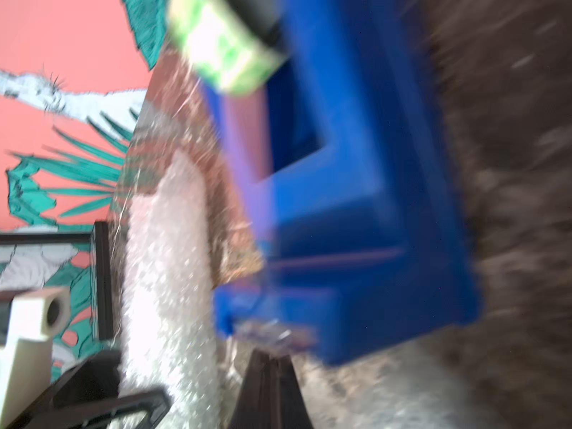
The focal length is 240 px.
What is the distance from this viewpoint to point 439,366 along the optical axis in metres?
0.089

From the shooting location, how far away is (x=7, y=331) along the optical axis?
0.478 ft

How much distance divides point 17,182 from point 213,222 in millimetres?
607

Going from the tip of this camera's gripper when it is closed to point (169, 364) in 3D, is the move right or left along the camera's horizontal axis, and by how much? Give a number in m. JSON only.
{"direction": "left", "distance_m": 0.075}

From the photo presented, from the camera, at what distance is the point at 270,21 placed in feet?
0.207

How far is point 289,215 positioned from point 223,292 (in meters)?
0.029

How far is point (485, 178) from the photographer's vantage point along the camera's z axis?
0.082 m

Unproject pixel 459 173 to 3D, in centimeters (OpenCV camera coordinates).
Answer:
(5.8, -1.3, 8.7)

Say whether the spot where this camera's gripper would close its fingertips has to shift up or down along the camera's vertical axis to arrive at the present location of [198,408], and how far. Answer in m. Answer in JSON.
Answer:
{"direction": "down", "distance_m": 0.078}

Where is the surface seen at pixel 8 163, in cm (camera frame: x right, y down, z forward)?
(-56.1, -9.6, 44.0)

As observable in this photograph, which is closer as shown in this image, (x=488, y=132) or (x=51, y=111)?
(x=488, y=132)

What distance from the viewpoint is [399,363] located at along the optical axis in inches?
3.84

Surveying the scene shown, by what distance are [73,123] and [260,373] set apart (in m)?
0.552

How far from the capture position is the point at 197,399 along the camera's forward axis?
165 millimetres

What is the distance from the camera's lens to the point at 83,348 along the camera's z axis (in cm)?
64.3

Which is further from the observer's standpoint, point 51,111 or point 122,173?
point 122,173

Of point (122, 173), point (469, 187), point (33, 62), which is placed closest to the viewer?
point (469, 187)

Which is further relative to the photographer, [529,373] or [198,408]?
[198,408]

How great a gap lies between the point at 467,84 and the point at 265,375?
10.9 centimetres

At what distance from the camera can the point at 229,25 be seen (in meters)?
0.061

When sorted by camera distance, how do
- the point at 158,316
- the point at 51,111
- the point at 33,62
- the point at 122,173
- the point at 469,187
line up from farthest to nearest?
1. the point at 122,173
2. the point at 51,111
3. the point at 33,62
4. the point at 158,316
5. the point at 469,187

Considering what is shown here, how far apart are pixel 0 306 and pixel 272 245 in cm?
20.6

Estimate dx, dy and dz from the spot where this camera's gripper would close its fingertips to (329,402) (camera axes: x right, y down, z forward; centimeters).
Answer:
(2.8, 3.4, 2.5)

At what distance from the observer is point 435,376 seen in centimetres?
8.9

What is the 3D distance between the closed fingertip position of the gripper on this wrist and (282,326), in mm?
54

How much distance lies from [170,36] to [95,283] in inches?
21.69

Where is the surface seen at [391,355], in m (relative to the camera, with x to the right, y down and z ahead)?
(0.042, 0.053, 0.100)
